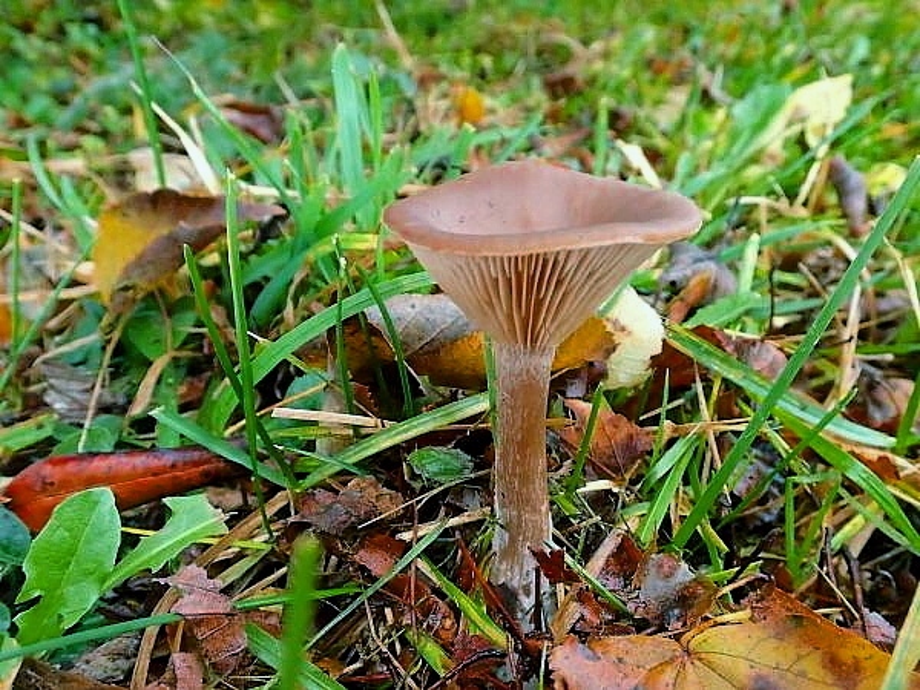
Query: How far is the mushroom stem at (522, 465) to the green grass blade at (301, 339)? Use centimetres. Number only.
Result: 4.4
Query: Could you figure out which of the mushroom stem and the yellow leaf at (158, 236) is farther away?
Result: yellow leaf
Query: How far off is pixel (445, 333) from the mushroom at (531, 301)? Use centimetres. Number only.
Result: 4.0
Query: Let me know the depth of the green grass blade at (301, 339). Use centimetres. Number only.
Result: 21.9
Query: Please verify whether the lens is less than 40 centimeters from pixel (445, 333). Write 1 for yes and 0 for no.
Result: 1
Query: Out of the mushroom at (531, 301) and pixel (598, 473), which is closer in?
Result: mushroom at (531, 301)
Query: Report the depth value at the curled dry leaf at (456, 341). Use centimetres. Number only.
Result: 22.3
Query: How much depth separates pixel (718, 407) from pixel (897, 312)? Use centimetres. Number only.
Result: 4.0
